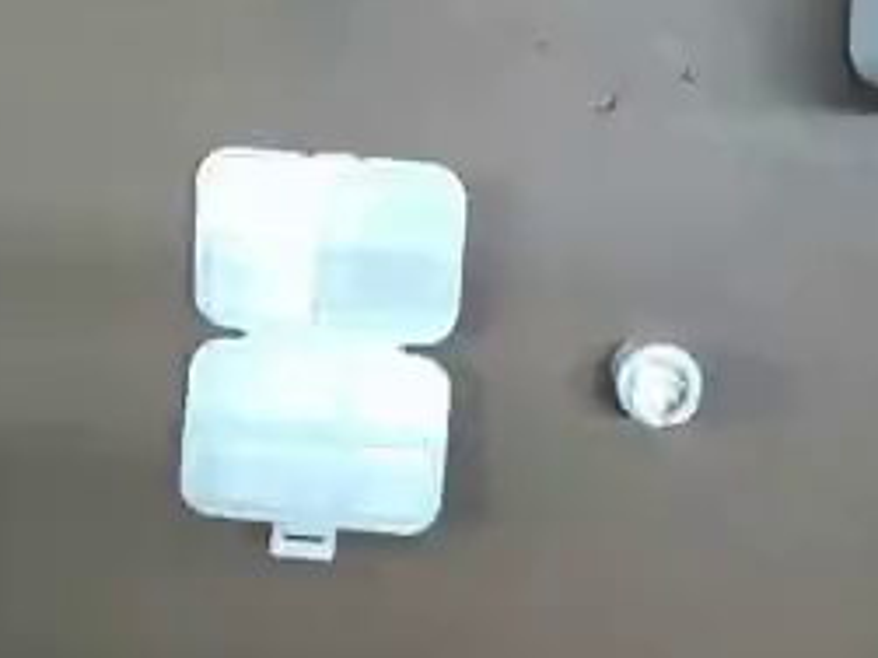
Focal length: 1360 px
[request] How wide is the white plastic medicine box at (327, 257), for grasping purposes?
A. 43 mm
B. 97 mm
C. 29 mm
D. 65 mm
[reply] B. 97 mm
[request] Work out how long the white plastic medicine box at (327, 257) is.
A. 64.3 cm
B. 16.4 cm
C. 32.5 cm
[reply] B. 16.4 cm
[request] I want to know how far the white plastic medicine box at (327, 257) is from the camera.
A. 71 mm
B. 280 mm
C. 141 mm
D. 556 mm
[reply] D. 556 mm
